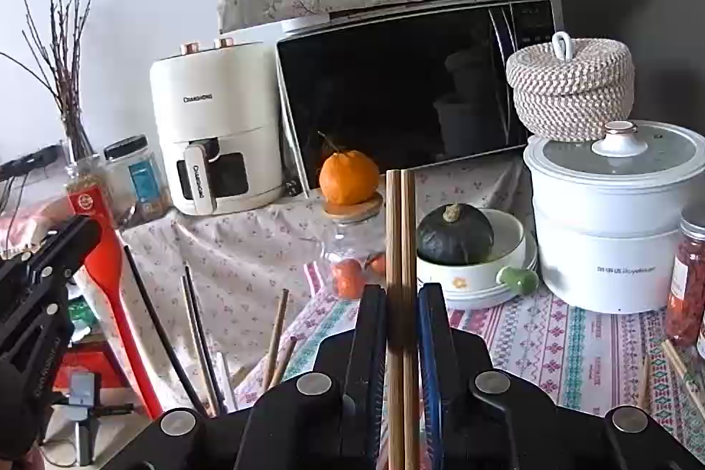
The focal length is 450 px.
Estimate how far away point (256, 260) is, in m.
0.762
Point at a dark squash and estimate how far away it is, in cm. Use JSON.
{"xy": [455, 235], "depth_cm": 53.5}
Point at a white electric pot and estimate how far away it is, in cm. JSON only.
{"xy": [611, 199], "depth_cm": 40.6}
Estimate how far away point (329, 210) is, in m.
0.599
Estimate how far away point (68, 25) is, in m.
0.781
